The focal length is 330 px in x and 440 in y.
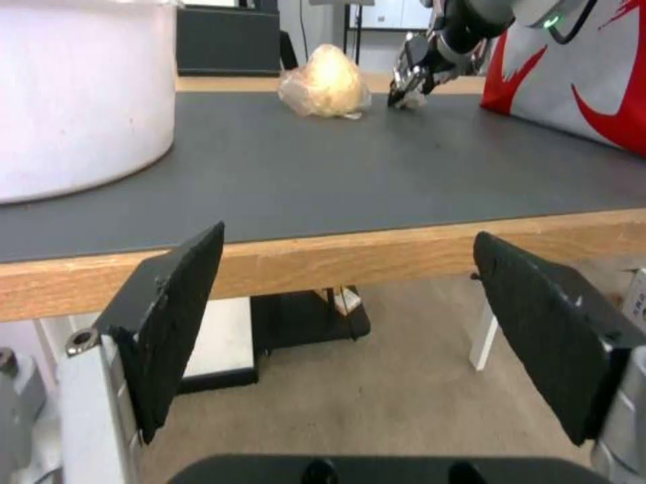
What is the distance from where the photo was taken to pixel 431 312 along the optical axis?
1.439 meters

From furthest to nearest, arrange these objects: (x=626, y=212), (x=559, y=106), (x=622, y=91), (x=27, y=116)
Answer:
(x=559, y=106) → (x=622, y=91) → (x=626, y=212) → (x=27, y=116)

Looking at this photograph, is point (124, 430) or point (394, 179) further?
point (394, 179)

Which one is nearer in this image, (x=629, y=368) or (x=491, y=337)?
(x=629, y=368)

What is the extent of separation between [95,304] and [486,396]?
4.088 ft

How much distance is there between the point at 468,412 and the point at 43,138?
1.212 metres

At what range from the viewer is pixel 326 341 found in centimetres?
127.1

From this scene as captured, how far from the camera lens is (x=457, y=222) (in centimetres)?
22.9

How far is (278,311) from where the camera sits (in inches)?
51.43

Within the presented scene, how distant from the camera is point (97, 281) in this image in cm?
18.1

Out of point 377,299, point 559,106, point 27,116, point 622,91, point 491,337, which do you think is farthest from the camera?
point 377,299

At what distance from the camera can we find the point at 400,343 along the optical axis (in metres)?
1.292

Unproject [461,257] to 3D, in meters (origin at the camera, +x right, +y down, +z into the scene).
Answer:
(0.096, 0.008, 0.225)

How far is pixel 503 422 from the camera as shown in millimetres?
1072

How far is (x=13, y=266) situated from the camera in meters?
0.172

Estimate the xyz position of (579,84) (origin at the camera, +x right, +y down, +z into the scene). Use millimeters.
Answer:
(289, -134, 362)

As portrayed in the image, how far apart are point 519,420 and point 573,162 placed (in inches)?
39.16

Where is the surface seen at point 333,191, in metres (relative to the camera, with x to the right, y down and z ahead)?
(0.008, -0.029, 0.252)

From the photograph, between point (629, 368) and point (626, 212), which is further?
point (626, 212)

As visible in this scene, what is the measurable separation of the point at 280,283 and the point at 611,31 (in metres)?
0.381

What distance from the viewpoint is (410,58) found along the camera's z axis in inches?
16.12

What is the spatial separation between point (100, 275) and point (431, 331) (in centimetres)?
133.6

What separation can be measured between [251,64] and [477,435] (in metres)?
1.044
